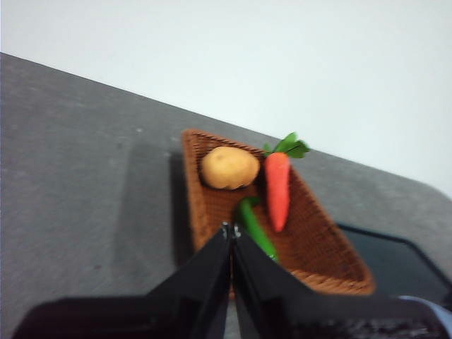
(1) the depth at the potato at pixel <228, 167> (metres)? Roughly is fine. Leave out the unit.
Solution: 0.44
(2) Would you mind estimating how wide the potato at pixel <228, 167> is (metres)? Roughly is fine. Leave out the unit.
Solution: 0.06
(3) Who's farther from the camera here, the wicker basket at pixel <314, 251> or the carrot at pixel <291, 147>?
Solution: carrot
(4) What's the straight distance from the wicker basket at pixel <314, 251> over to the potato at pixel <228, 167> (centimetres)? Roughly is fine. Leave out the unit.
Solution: 16
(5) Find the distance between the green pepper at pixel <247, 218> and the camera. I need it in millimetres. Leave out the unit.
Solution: 382
